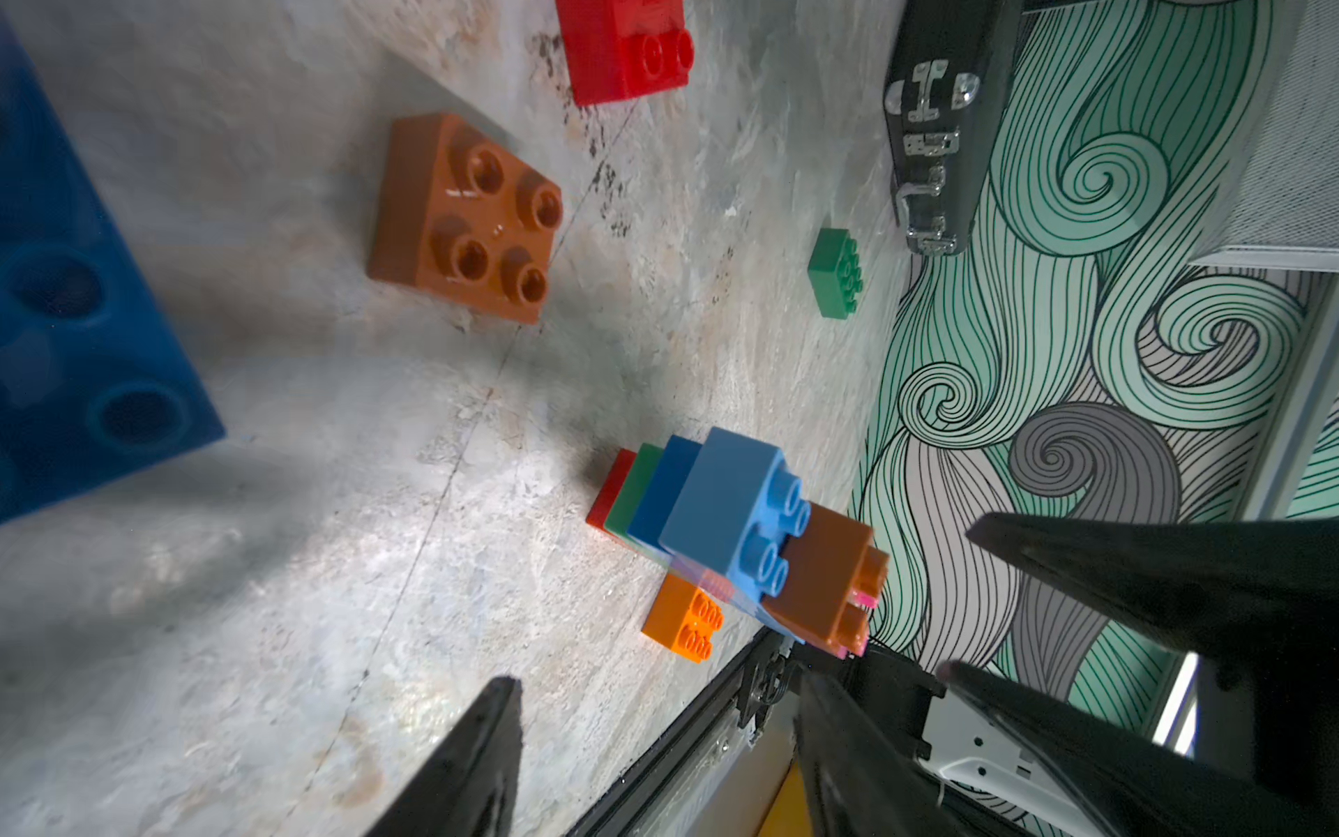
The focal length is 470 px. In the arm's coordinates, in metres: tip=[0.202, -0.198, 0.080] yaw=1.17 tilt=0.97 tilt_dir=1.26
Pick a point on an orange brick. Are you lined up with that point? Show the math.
Orange brick: pixel (471, 210)
Where the gripper would land if it went straight down: (444, 555)
Error right in the image: about 0.010 m
Error up in the image: about 0.085 m
Image right, in the arm's axes = (cos(yaw), sin(yaw)) = (cos(1.17), sin(1.17)) = (0.390, 0.921)
Image up, in the arm's axes = (-sin(yaw), cos(yaw)) = (-0.921, 0.390)
Move = error right * image right + error up * image up = 0.010 * (0.390, 0.921) + 0.085 * (-0.921, 0.390) = (-0.074, 0.042) m
New position = tip + move = (0.202, -0.198) + (-0.074, 0.042) = (0.128, -0.156) m
Length of the move = sqrt((-0.074)^2 + 0.042^2) = 0.085 m
Lined up (within 0.02 m)? 0.085 >= 0.02, so no
